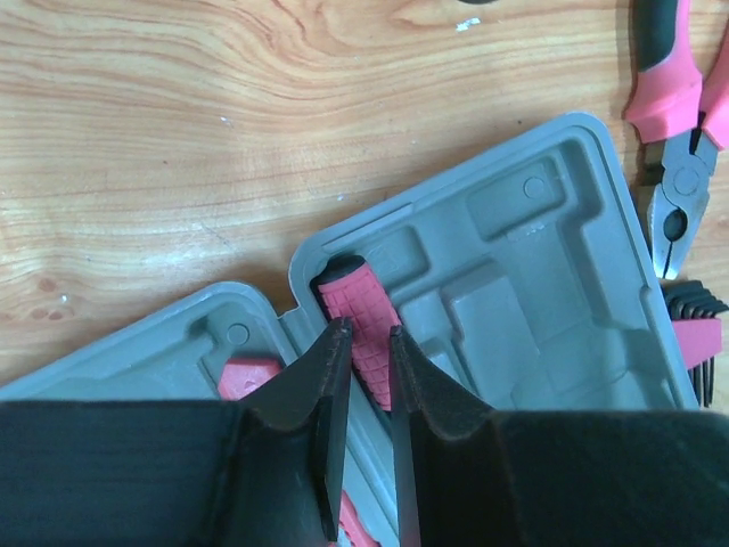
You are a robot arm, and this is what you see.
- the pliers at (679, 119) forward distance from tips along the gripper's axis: 7.0 cm
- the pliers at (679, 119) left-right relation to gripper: right
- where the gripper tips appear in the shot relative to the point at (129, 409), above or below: above
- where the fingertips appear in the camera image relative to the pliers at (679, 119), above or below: below
